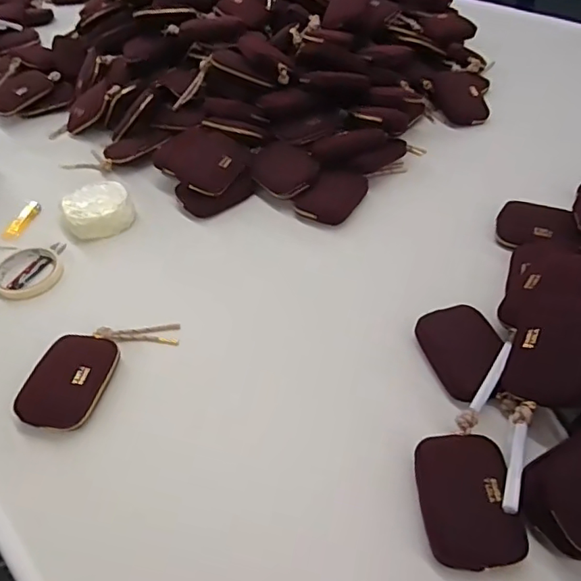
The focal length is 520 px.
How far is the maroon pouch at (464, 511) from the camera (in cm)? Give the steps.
Edge pixels: (449, 434), (483, 570)
Real size ≈ 12.6 cm
Apparent size = √((483 − 449)² + (570 − 434)²) = 140 px
Distance from the camera = focal length × real size / apparent size = 520 × 12.6 / 140 = 46.8 cm
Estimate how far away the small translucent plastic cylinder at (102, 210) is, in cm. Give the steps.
Edge pixels: (60, 210), (135, 210)
Real size ≈ 11.4 cm
Apparent size = 135 − 60 = 75 px
Distance from the camera = focal length × real size / apparent size = 520 × 11.4 / 75 = 79.0 cm
